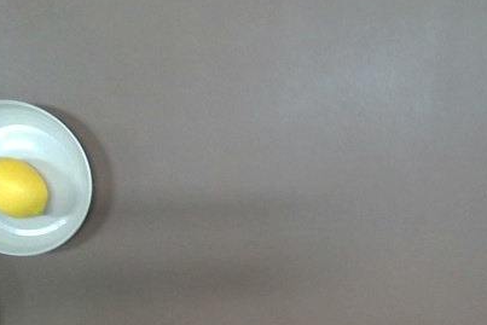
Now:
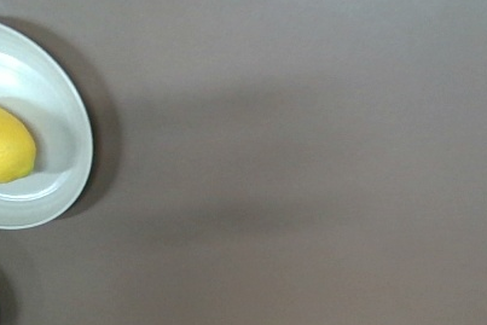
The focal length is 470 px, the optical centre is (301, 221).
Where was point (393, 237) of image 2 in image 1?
[304, 293]
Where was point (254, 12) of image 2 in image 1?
[219, 124]
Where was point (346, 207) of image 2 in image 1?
[271, 266]
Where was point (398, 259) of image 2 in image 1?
[307, 311]
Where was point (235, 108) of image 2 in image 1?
[198, 185]
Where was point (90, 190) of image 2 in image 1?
[80, 233]
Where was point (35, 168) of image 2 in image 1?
[44, 211]
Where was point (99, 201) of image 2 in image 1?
[86, 242]
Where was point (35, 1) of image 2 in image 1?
[70, 99]
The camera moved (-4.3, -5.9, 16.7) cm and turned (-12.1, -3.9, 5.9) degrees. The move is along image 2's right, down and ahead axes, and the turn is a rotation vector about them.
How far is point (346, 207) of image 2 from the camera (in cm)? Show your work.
Same point in image 1: (271, 266)
Lens distortion: small
Corrected for the turn = (271, 266) rotated by (12.1, 3.9, -5.9) degrees = (303, 168)
Disparity in x = 303 − 346 = -43 px
Pixels from centre = 303 − 301 = 2 px
Depth = (focal length × move right − pixels from centre × move ahead) / disparity = (470 × (-4.3) − 2 × 16.7) / (-43) = (-2021 − 33.4) / (-43) = -2054.4 / (-43) = 47.8 cm
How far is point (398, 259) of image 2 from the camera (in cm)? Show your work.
Same point in image 1: (307, 311)
Lens distortion: small
Corrected for the turn = (307, 311) rotated by (12.1, 3.9, -5.9) degrees = (343, 208)
Disparity in x = 343 − 398 = -55 px
Pixels from centre = 343 − 301 = 42 px
Depth = (focal length × move right − pixels from centre × move ahead) / disparity = (470 × (-4.3) − 42 × 16.7) / (-55) = (-2021 − 701.4) / (-55) = -2722.4 / (-55) = 49.5 cm
